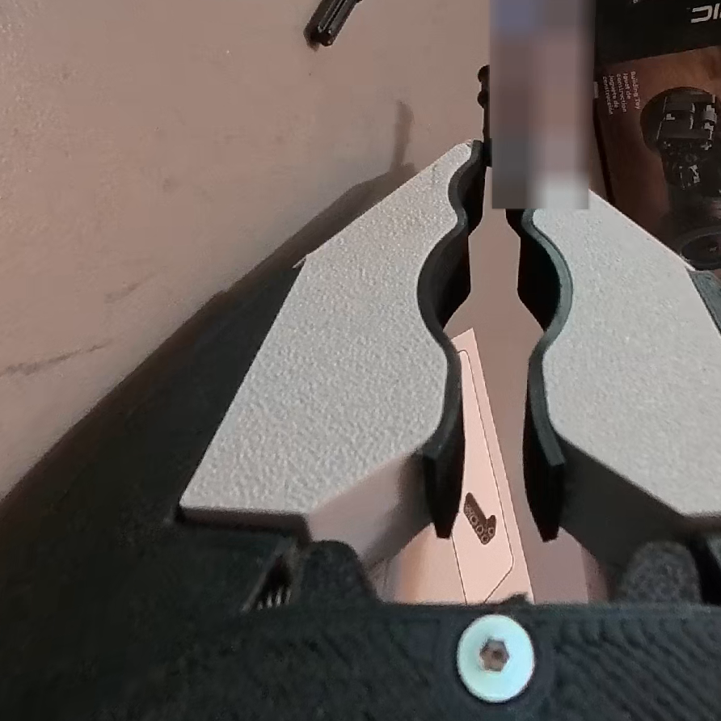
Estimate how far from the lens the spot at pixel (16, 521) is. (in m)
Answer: Roughly 0.084 meters from the viewpoint.
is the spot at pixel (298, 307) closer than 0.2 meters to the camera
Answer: yes
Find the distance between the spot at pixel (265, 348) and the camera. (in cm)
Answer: Somewhere near 8.7 centimeters.
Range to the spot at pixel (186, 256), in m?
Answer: It's 0.099 meters away.
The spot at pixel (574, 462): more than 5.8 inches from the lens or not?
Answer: no
